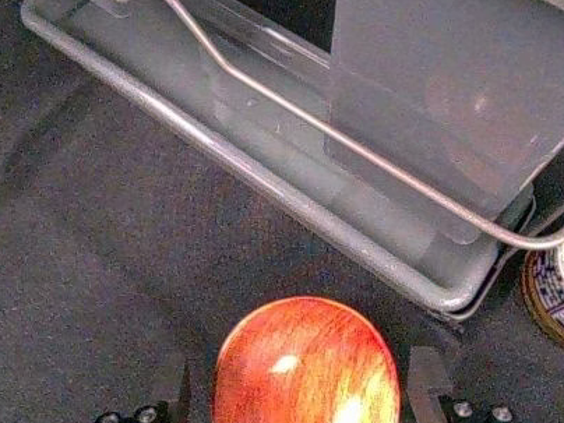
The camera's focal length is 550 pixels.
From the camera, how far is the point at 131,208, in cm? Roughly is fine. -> 23 centimeters
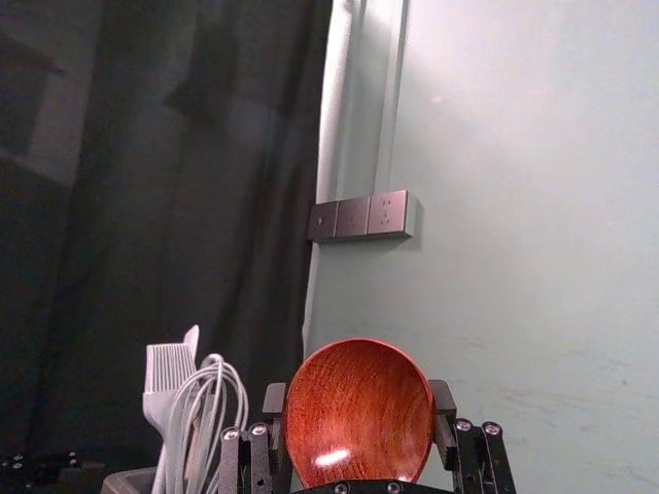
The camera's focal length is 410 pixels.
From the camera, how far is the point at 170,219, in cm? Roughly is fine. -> 83 centimeters
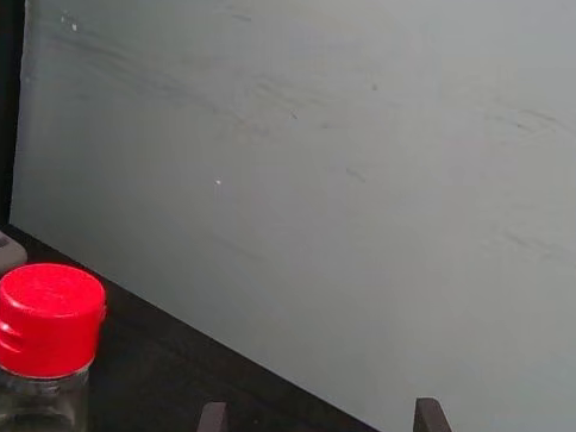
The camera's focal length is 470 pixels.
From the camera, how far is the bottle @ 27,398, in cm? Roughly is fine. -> 14 centimeters
